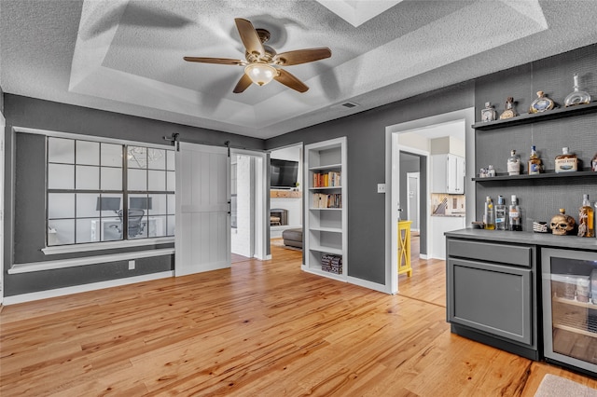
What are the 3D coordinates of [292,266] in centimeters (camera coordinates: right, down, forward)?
(-11, 124, 539)

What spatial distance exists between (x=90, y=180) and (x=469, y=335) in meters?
6.31

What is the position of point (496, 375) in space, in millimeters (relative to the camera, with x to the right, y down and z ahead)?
(1380, 1231, 2041)

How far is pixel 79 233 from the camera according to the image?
5965mm

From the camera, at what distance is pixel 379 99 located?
143 inches

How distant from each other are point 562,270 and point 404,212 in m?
7.66

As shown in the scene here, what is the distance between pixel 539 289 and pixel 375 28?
2475 mm

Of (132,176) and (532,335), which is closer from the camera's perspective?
(532,335)

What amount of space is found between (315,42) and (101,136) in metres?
3.25

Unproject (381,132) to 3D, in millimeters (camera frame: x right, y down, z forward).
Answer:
(1118, -880, 3924)

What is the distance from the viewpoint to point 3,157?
11.2 ft

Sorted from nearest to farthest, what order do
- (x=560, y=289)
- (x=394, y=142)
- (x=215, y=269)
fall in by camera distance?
(x=560, y=289) < (x=394, y=142) < (x=215, y=269)

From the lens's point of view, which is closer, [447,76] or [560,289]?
[560,289]

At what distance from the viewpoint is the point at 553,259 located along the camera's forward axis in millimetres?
2117

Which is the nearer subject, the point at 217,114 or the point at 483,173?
the point at 483,173

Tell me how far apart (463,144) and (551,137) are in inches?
168

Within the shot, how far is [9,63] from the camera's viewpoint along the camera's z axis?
2799 millimetres

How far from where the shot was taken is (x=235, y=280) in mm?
4410

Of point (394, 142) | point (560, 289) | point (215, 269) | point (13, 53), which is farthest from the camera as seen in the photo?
point (215, 269)

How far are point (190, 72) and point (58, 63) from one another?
1.25 meters

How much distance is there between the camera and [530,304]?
2.18 metres

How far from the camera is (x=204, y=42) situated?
9.18 ft

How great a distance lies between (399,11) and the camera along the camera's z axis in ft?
7.68
